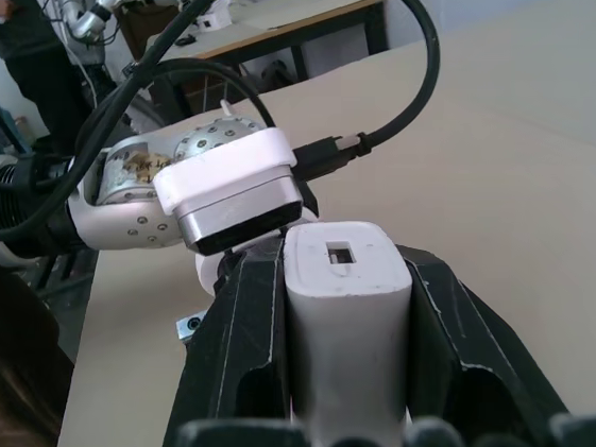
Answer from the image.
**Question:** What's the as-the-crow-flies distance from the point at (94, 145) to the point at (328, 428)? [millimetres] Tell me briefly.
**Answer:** Looks like 124 millimetres.

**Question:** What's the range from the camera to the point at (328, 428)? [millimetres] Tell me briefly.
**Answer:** Estimated at 78 millimetres.

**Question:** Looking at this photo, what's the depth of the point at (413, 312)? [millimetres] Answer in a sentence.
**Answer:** I'd estimate 72 millimetres.

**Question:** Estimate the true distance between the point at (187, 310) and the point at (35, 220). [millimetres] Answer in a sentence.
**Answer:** It comes to 129 millimetres.

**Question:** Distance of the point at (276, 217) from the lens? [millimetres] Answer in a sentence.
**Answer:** The point at (276, 217) sits about 153 millimetres away.

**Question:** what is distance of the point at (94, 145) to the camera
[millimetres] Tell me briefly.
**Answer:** 148 millimetres.

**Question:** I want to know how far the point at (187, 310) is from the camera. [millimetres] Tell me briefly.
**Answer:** 288 millimetres or so.

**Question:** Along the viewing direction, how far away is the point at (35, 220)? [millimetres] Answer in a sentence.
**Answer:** It's about 181 millimetres away.

